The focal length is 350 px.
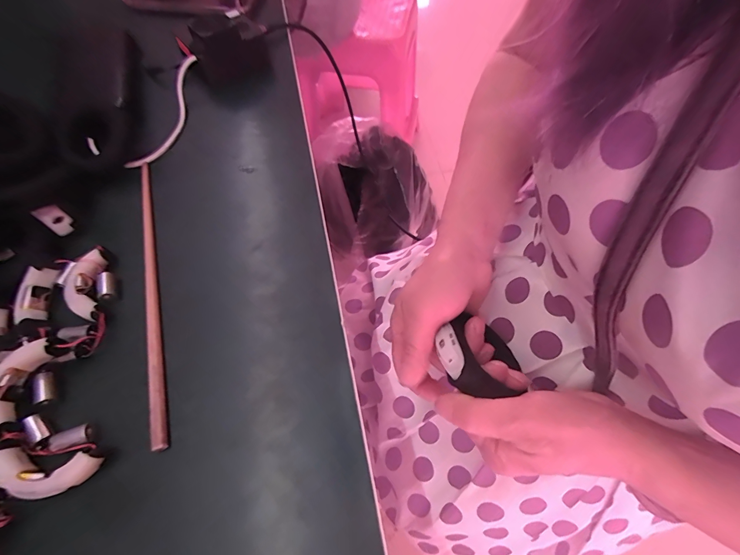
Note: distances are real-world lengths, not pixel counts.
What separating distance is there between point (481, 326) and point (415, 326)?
4.6cm

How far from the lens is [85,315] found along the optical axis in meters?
0.236

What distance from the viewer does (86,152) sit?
316 mm

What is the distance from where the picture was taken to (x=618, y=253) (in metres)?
0.158

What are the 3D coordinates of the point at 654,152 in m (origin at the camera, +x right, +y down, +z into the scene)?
(0.112, -0.049, 0.136)

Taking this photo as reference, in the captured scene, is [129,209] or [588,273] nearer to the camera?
[588,273]

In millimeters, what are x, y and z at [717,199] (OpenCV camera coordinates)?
(122, -27, 121)

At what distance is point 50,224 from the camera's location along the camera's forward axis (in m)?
0.267

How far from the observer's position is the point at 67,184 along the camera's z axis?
0.276 m

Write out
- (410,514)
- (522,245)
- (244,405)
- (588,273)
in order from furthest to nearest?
(244,405) → (410,514) → (522,245) → (588,273)

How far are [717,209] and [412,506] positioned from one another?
32.1cm

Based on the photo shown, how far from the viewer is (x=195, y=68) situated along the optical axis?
1.214 feet

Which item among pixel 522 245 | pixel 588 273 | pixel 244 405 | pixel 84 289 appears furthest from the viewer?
pixel 244 405

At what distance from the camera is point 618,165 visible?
0.149 m

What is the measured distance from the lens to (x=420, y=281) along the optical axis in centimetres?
23.6

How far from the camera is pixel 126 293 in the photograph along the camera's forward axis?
0.262 metres

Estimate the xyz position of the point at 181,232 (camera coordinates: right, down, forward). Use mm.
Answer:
(-232, -55, 424)

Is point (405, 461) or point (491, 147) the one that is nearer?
point (491, 147)

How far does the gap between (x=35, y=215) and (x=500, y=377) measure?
354 mm

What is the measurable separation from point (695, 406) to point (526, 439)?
3.03 inches

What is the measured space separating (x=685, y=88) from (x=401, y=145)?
933mm

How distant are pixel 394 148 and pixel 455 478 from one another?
2.922 feet

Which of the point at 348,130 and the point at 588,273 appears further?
the point at 348,130
